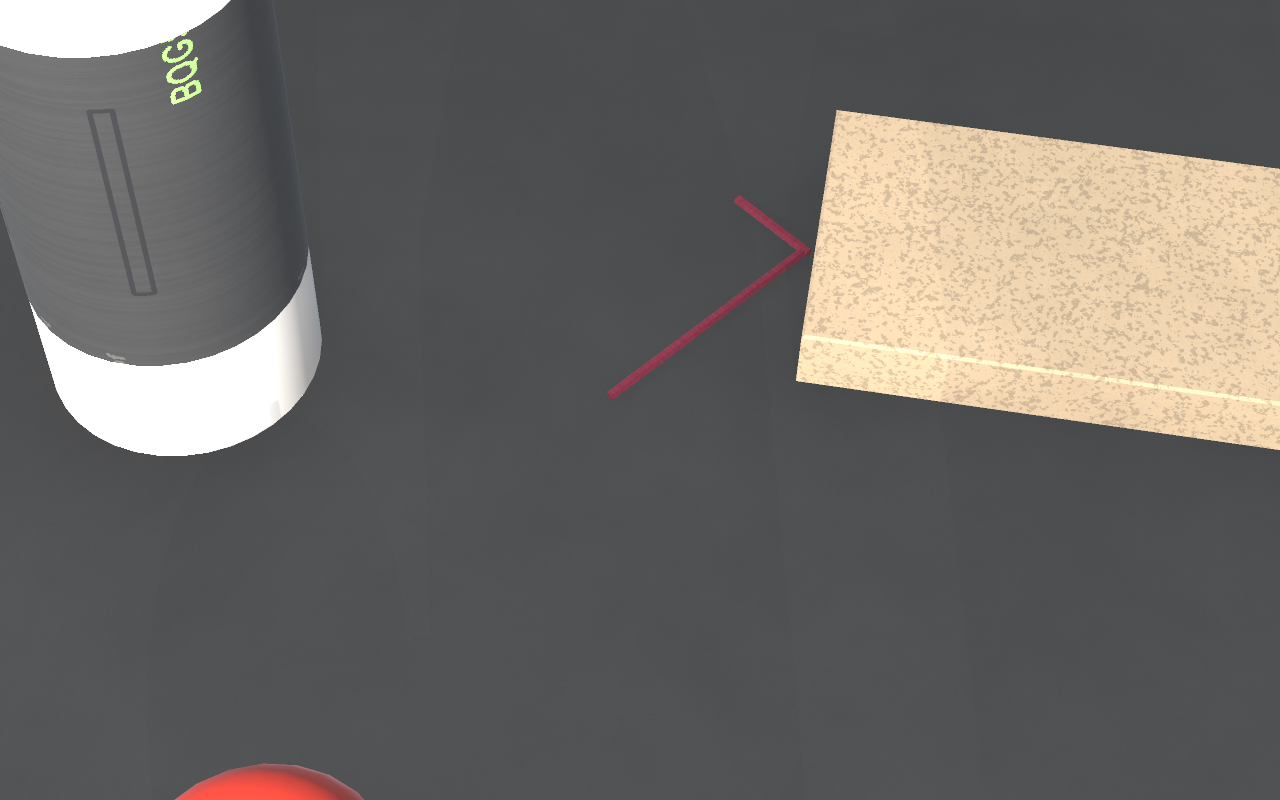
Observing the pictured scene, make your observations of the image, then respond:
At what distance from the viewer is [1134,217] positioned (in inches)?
25.31

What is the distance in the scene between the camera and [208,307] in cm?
56.6

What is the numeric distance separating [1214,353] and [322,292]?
0.831 ft

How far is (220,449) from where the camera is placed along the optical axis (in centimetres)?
61.2

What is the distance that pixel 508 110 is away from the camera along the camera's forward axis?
2.272 ft

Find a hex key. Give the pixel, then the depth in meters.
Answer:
(728, 305), 0.643 meters

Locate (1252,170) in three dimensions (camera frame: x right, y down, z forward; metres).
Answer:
(0.180, -0.068, 0.655)

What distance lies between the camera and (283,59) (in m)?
0.704

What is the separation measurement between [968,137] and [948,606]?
15.3 centimetres

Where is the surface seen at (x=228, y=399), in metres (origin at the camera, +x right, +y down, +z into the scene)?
(-0.110, 0.000, 0.597)

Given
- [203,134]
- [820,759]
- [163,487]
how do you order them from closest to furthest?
[203,134]
[820,759]
[163,487]

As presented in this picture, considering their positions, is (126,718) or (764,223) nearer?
(126,718)

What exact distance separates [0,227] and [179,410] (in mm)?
107

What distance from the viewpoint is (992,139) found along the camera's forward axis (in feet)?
2.167

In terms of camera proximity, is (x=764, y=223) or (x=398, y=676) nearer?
(x=398, y=676)

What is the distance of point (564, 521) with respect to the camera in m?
0.600

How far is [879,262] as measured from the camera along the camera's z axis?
2.068ft

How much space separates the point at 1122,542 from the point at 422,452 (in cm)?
19.2
